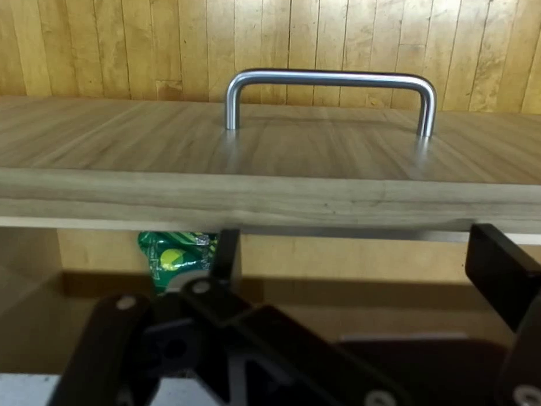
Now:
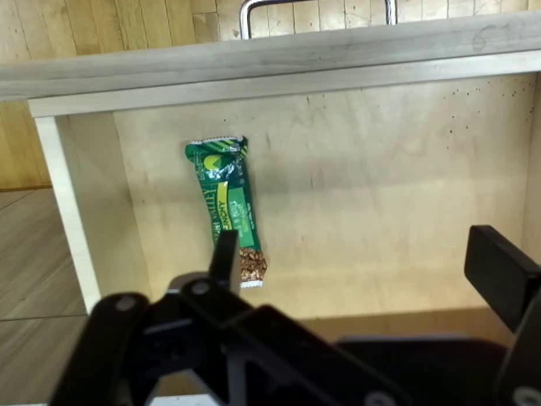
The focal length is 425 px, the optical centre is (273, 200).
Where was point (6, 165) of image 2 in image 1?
out of view
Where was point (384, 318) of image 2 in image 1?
[389, 285]
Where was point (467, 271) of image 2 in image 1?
on the gripper
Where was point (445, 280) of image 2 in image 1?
hidden
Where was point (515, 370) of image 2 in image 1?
on the gripper
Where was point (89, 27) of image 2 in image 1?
out of view
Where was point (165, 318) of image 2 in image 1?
on the gripper
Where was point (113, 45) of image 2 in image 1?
out of view
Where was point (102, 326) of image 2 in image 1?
on the gripper
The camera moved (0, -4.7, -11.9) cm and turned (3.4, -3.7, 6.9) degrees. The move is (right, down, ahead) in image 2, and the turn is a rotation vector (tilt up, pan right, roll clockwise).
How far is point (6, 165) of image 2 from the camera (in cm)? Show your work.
Match in image 1: out of view, so can't triangulate
Estimated depth: about 110.2 cm
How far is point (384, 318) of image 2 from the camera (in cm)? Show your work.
Match in image 1: (389, 285)
Lens distortion: small
Corrected for the turn = (389, 285) rotated by (-3.4, 3.7, -6.9) degrees = (432, 297)
Parallax in x = 432 - 384 = 48 px
Pixels from centre = 432 - 273 = 159 px
Depth = (focal length * move right - pixels from centre * move ahead) / parallax = (425 * 0 - 159 * (-11.9)) / 48 = (0 - (-1892.1)) / 48 = 1892.1 / 48 = 39.4 cm
